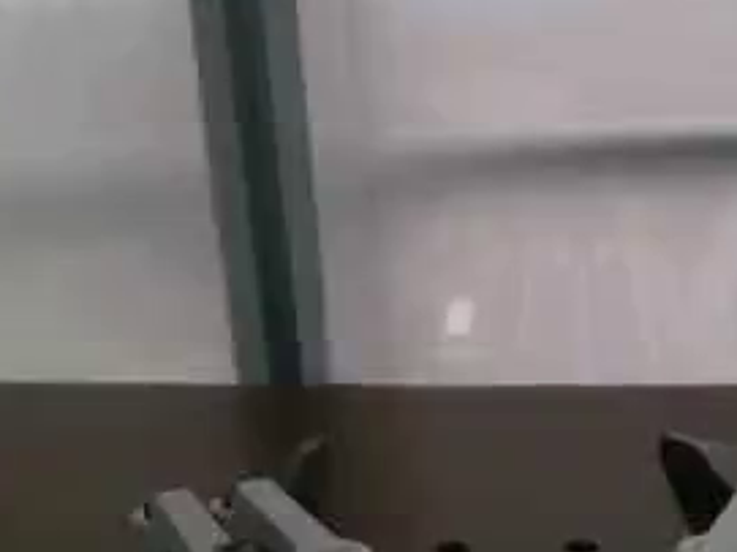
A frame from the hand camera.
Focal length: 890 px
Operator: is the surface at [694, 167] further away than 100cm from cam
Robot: no
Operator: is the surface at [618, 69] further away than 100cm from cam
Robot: no
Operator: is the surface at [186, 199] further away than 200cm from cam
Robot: no
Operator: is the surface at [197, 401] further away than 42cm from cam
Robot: yes
